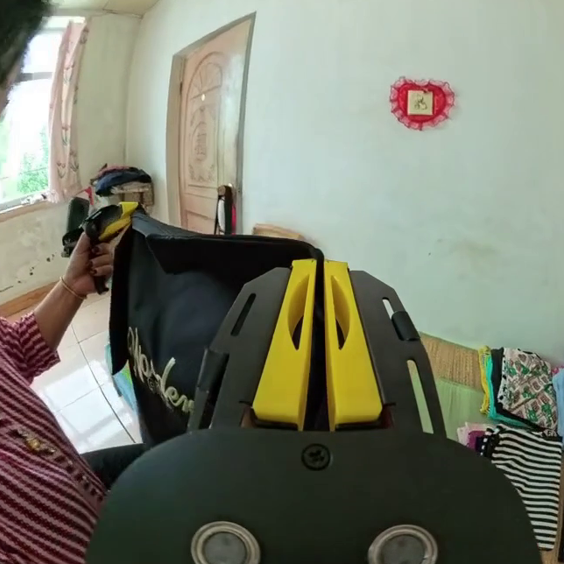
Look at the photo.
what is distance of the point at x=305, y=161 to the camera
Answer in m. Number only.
1.25
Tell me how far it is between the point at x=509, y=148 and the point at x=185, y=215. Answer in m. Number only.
2.54
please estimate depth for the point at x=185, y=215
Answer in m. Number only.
2.31
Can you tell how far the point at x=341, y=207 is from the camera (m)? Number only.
1.21
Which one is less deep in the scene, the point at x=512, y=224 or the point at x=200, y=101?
point at x=512, y=224
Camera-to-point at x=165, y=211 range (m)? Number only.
2.36
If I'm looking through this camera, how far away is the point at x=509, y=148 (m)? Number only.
0.61
